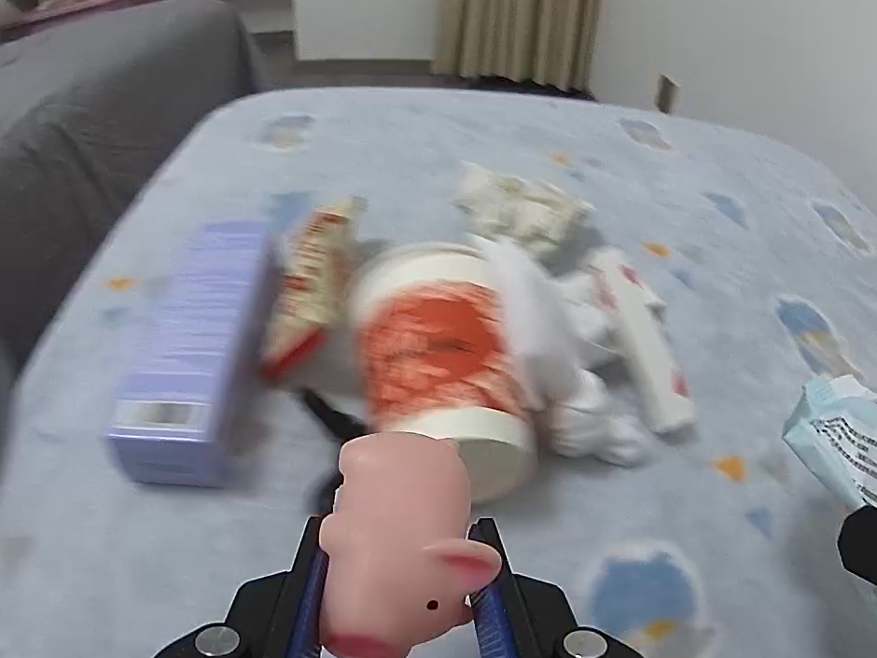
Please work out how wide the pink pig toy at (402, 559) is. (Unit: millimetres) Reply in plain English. Measured across, the pink pig toy at (402, 559) comes to 30 millimetres.
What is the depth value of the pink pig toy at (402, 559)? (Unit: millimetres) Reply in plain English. The depth of the pink pig toy at (402, 559) is 95 millimetres.
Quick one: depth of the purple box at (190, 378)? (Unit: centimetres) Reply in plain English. The purple box at (190, 378) appears at a camera distance of 21.7 centimetres.
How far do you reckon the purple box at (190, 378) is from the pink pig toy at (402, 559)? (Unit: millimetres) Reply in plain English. The distance of the purple box at (190, 378) from the pink pig toy at (402, 559) is about 152 millimetres.
